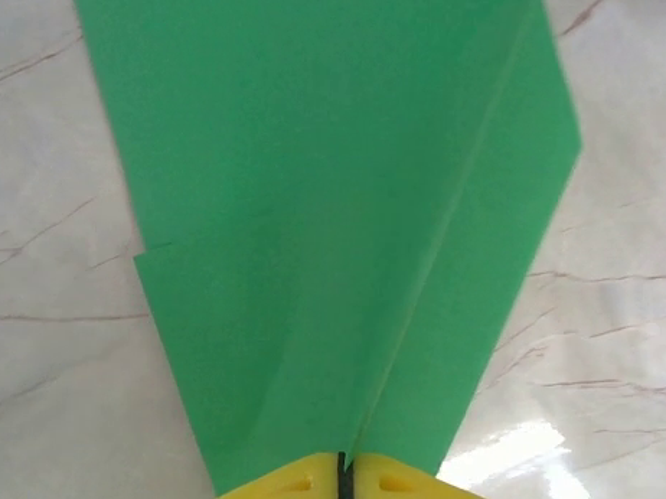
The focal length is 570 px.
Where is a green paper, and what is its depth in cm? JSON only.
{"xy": [310, 91], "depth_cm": 11.3}
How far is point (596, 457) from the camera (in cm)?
12.4
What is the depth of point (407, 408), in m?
0.117
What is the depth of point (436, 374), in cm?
11.8
